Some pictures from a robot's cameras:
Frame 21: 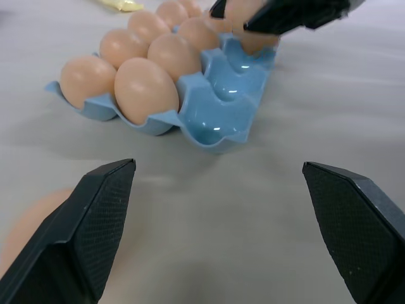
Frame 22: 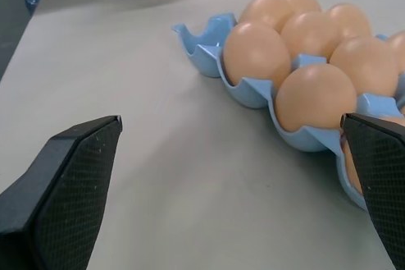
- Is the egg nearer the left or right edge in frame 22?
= right
